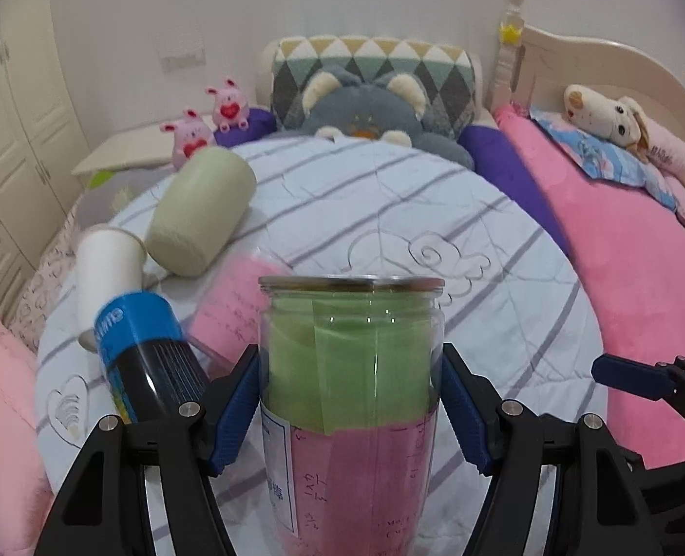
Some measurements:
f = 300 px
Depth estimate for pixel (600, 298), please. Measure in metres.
0.407 m.

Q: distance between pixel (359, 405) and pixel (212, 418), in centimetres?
4.2 cm.

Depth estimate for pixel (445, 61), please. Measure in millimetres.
732 mm.

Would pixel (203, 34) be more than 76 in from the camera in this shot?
No.

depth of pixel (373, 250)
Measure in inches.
10.0 in.

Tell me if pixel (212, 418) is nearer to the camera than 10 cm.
Yes.

